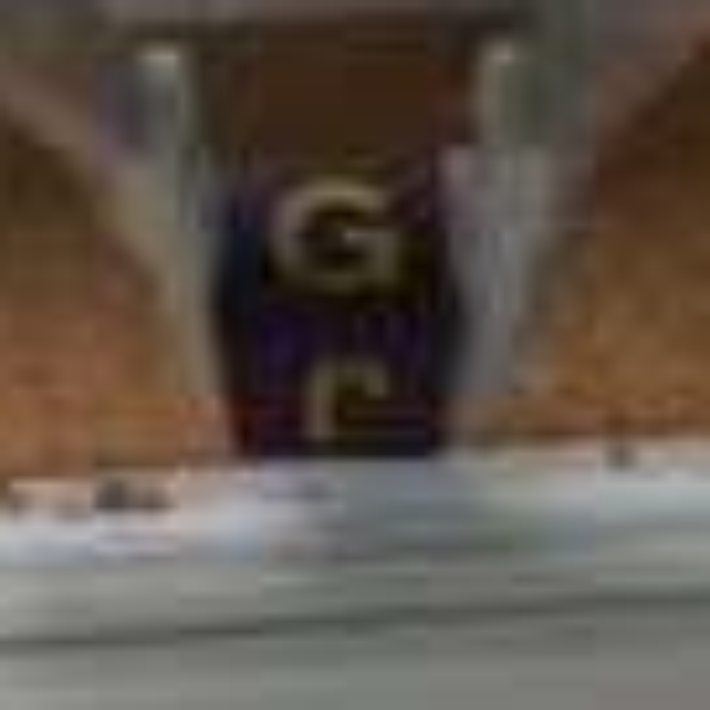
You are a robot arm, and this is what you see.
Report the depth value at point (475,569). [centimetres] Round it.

The camera is 21 centimetres from point (475,569).

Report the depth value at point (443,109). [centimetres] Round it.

The camera is 38 centimetres from point (443,109).

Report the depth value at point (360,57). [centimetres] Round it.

The camera is 43 centimetres from point (360,57).

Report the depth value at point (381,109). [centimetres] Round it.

The camera is 38 centimetres from point (381,109).

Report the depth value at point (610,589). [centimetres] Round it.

The camera is 21 centimetres from point (610,589).

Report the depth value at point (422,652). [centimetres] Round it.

The camera is 20 centimetres from point (422,652).

